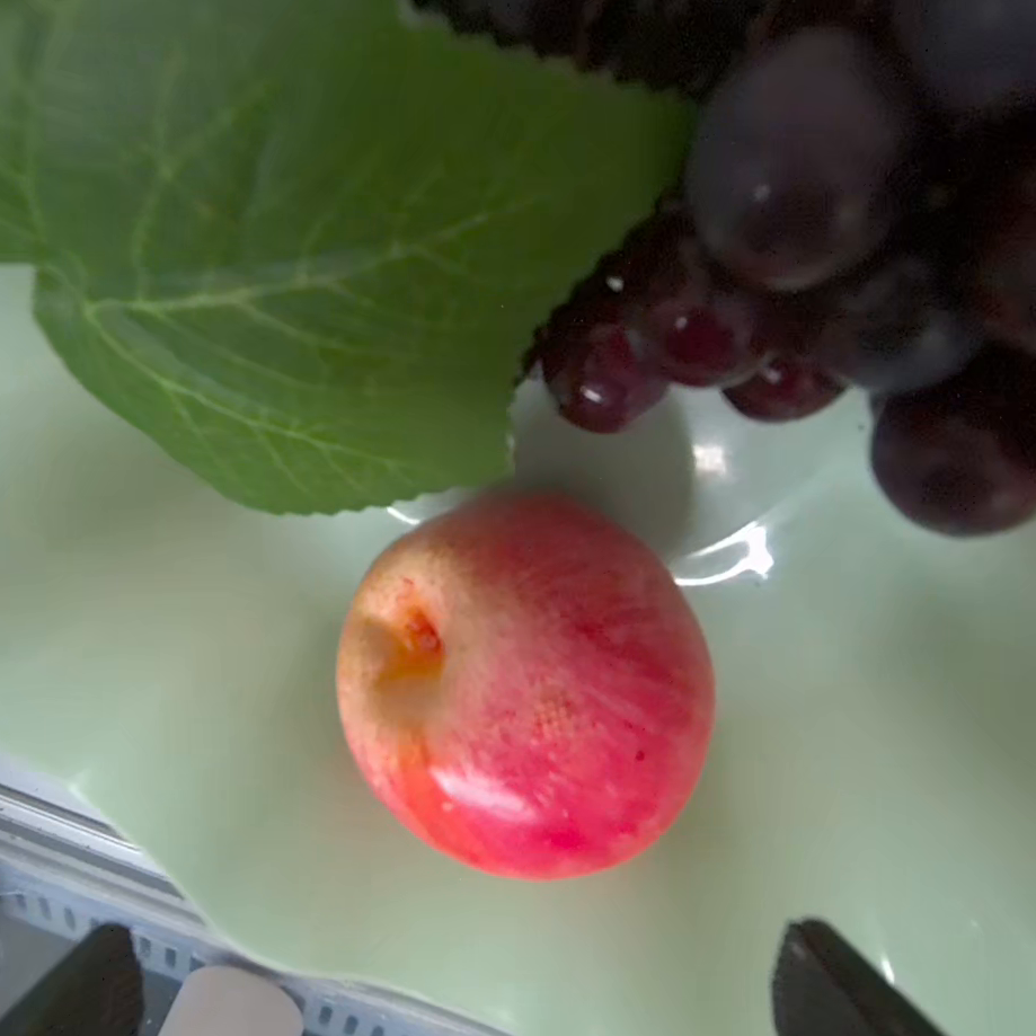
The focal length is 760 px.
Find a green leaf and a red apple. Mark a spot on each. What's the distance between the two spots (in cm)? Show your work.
Green leaf: pixel (193, 203), depth: about 6.8 cm
Red apple: pixel (525, 682), depth: about 10.7 cm
Offset in the image plane: about 5.8 cm
Depth offset = 10.7 - 6.8 = 3.9 cm
Distance = sqrt(offset in the image plane^2 + depth offset^2) = sqrt(5.8^2 + 3.9^2) = 7.0 cm
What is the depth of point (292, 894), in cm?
14.0
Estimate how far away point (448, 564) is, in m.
0.115
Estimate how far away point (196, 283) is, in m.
0.074
